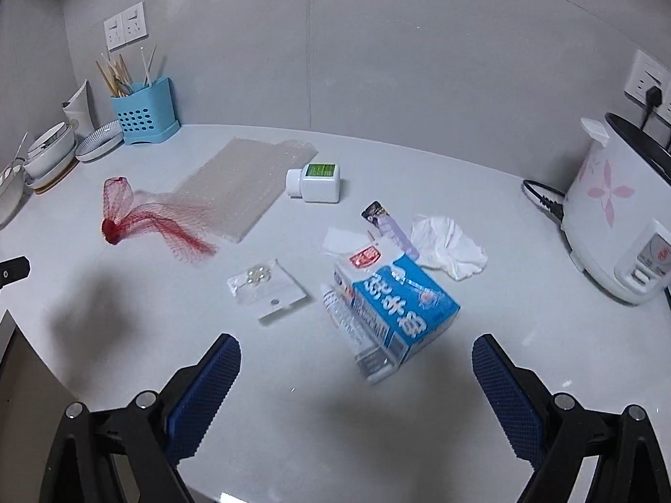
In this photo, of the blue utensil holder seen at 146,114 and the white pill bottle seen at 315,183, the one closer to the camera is the white pill bottle.
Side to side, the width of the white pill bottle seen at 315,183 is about 7 centimeters.
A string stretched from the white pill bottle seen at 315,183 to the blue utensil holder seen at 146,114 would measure 45 centimeters.
